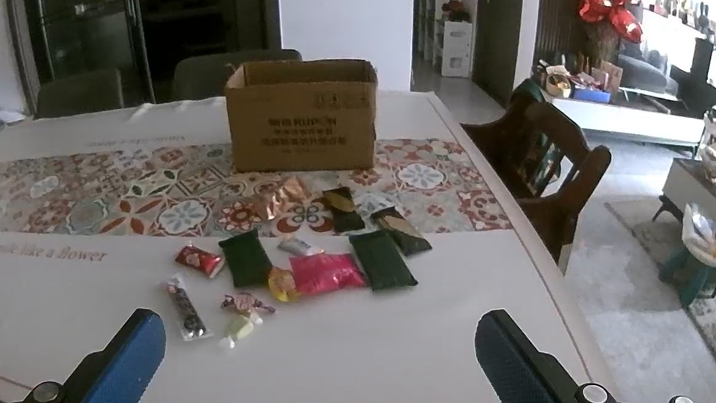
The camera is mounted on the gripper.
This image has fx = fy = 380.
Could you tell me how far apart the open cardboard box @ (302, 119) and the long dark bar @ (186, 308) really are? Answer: About 32.8cm.
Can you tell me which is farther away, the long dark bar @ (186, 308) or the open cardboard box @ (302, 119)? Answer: The open cardboard box.
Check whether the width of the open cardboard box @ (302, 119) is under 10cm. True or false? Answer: False.
